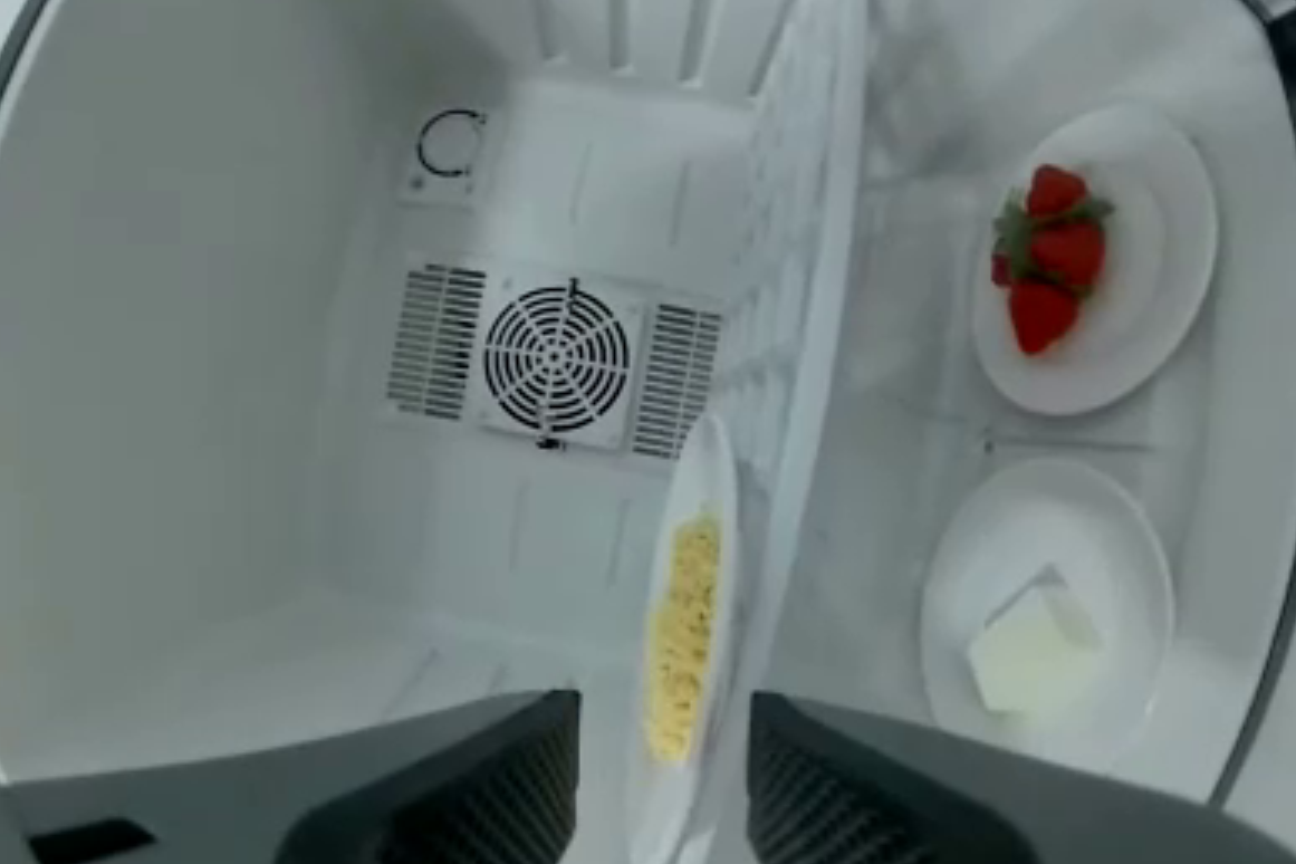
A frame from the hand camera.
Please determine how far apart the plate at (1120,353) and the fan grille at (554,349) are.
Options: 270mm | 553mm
270mm

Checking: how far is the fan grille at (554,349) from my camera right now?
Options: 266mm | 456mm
266mm

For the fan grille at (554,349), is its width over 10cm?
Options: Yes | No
No

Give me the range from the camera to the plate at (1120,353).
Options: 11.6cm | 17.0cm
17.0cm

